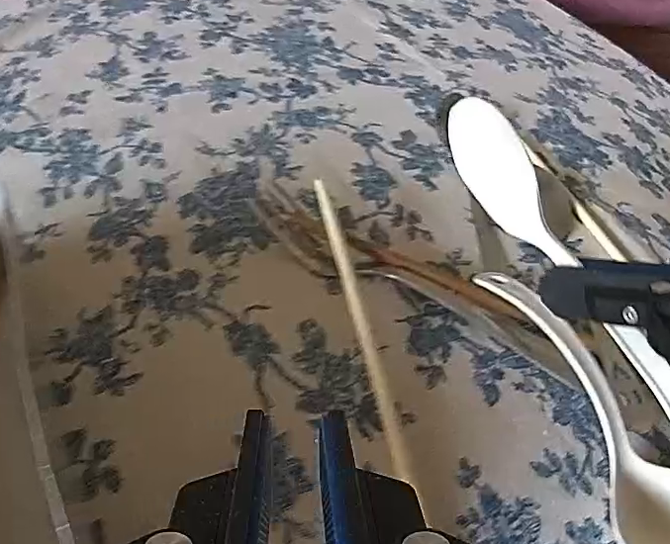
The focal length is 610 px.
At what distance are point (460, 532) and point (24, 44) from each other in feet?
1.512

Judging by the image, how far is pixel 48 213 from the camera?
282 millimetres

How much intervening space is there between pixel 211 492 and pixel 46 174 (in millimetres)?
271

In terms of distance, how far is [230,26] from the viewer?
45.5 cm

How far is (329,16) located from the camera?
0.484m

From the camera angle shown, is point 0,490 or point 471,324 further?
point 471,324

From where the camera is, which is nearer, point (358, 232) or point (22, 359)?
point (22, 359)

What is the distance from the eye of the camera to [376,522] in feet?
0.286

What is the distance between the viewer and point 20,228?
0.273 metres

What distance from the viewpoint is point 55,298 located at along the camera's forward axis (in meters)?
0.246

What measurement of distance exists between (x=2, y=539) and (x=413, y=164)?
276 millimetres

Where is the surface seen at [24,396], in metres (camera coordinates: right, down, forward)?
(-0.119, 0.048, 0.210)

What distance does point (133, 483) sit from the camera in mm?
193

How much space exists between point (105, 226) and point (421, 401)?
0.556ft

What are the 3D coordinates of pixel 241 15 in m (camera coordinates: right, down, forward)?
(-0.075, -0.213, 0.470)

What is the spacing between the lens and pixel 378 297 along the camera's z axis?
0.266 m

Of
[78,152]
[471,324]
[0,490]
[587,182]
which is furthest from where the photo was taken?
[587,182]

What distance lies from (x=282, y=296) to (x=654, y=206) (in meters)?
0.242

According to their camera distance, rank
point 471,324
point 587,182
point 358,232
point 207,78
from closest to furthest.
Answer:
1. point 471,324
2. point 358,232
3. point 587,182
4. point 207,78

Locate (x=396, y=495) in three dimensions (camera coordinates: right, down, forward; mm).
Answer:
(10, 36, 94)

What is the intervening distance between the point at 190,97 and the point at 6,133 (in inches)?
4.64

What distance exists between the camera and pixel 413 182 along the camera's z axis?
326 millimetres

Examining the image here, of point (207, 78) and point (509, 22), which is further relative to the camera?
point (509, 22)
